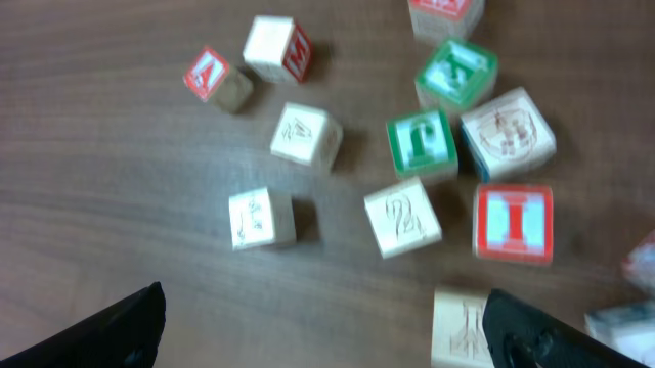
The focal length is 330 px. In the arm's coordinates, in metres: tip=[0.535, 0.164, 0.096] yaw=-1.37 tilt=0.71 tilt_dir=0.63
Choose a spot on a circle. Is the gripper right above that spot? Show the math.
Circle: pixel (509, 134)
Where the gripper would land: (384, 279)
Offset right in the picture ≈ 0.065 m
Offset up in the picture ≈ 0.069 m
Picture right, in the arm's axes = (cos(yaw), sin(yaw)) = (cos(-1.37), sin(-1.37)) = (0.199, -0.980)
Picture up, in the arm's axes = (-sin(yaw), cos(yaw)) = (0.980, 0.199)
Move = offset right × picture right + offset up × picture up = 0.065 × (0.199, -0.980) + 0.069 × (0.980, 0.199) = (0.081, -0.050) m
Goal = tip + move = (0.535, 0.164) + (0.081, -0.050) = (0.616, 0.114) m
Distance to move = √(0.081² + (-0.050)²) = 0.095 m
Lined up (within 0.02 m)? 0.095 ≥ 0.02, so no
